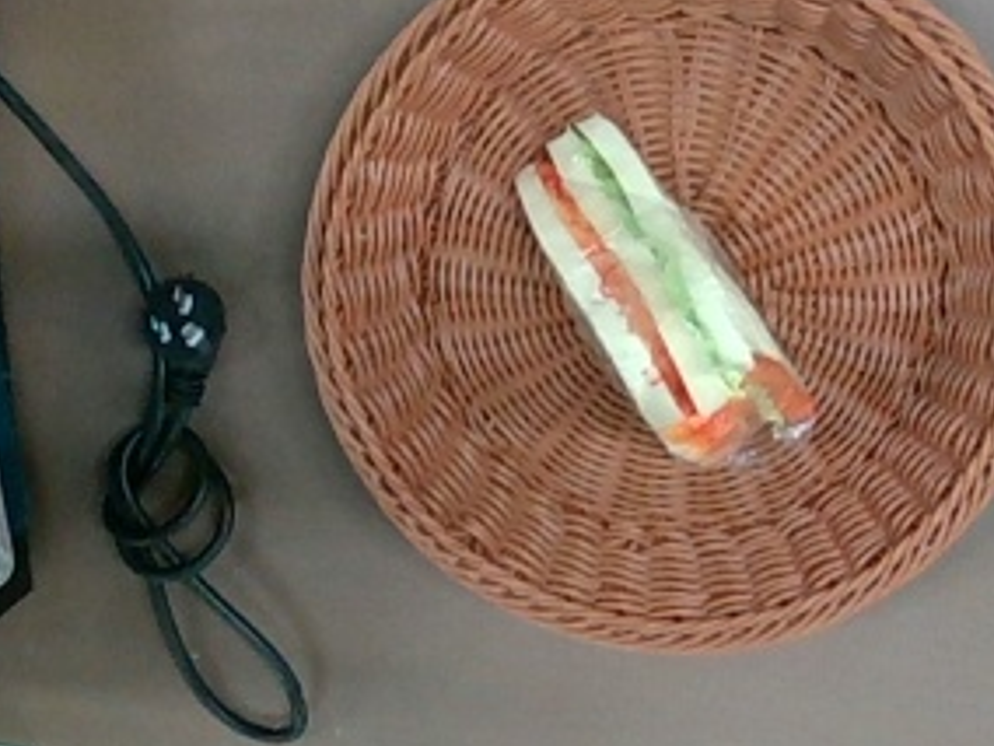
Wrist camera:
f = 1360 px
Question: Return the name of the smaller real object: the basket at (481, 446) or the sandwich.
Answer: the sandwich

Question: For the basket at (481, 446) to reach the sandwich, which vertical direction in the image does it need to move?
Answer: up

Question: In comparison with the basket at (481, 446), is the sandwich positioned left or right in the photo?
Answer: right

